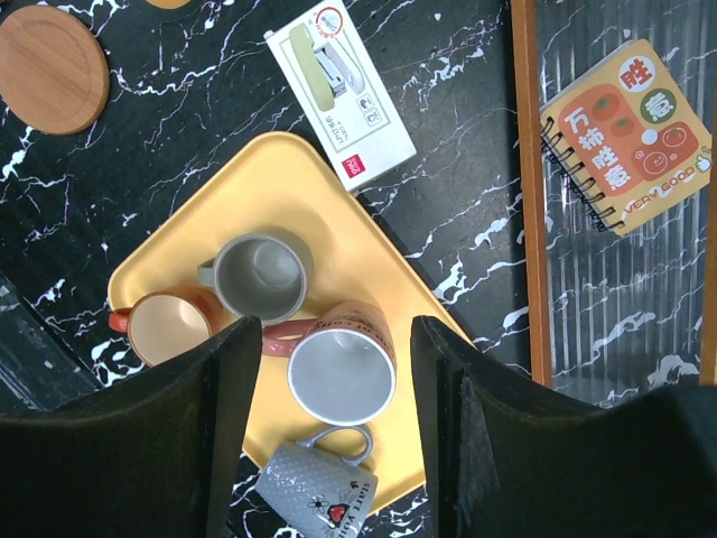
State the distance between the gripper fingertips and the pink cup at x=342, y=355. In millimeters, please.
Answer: 192mm
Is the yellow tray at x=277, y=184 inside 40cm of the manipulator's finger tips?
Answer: yes
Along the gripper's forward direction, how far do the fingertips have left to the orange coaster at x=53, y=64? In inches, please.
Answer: 9.8in
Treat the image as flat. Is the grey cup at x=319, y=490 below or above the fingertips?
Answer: below
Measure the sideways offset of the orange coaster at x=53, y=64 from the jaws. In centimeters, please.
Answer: 21.6cm left
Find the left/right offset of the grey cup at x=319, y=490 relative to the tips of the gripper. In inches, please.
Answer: 0.9in left
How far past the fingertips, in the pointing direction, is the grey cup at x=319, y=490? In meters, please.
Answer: 0.006m
